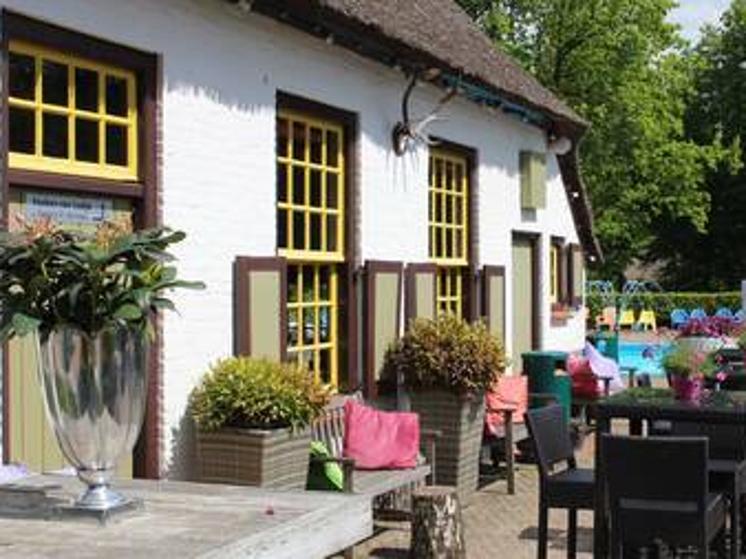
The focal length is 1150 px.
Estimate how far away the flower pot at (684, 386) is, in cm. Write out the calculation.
Opposite edges: (670, 387), (703, 387)
Actual size ≈ 17.6 cm
Size in pixels = 703 - 670 = 33 px
Distance = focal length × actual size / size in pixels = 1150 × 17.6 / 33 = 613.3 cm
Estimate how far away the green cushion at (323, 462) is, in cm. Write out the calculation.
Opposite edges: (321, 441), (321, 490)
Actual size ≈ 30.9 cm
Size in pixels = 490 - 441 = 49 px
Distance = focal length × actual size / size in pixels = 1150 × 30.9 / 49 = 725.2 cm
